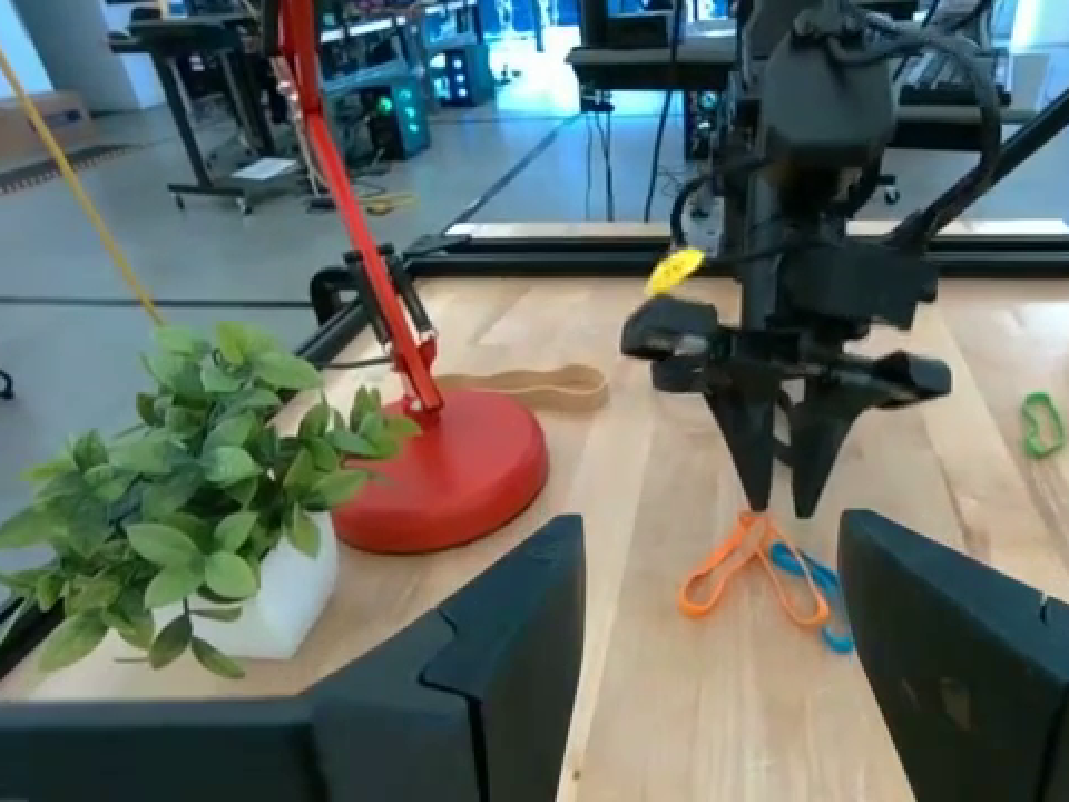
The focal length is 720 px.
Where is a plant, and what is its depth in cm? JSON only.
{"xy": [168, 504], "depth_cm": 28.1}
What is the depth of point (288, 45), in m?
0.426
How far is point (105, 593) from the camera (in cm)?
27.9
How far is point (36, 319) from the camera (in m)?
3.011
